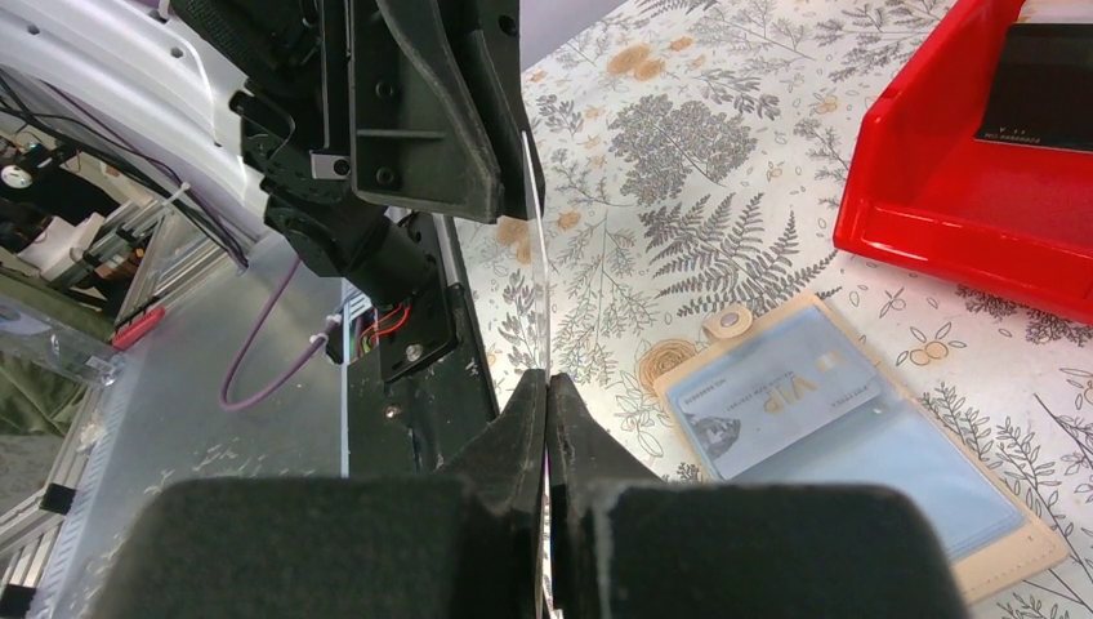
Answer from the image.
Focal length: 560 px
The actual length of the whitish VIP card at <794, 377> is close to 9.5 centimetres.
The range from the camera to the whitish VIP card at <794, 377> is 28.7 centimetres.
